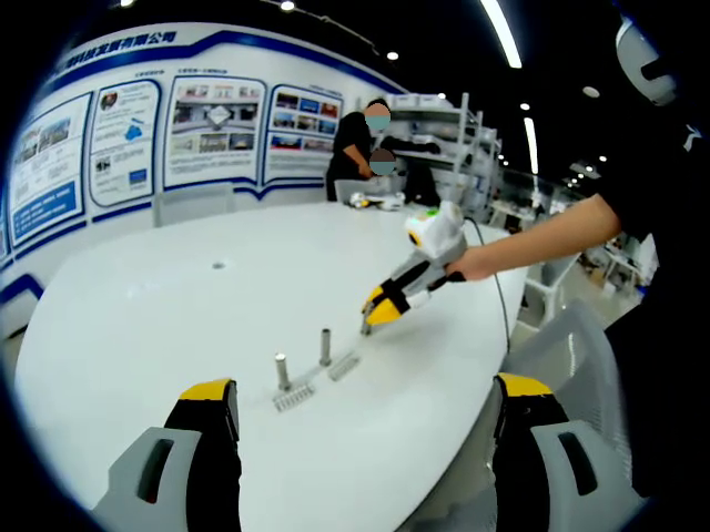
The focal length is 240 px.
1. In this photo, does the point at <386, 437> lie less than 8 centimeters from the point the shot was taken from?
Nope
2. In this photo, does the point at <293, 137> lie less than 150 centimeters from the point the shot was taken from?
Nope
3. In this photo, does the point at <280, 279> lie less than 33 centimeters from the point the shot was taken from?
Nope
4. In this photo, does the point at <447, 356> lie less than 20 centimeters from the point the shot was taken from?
Nope
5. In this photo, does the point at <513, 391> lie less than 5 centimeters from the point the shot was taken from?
Nope
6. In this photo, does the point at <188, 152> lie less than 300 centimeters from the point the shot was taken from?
Yep
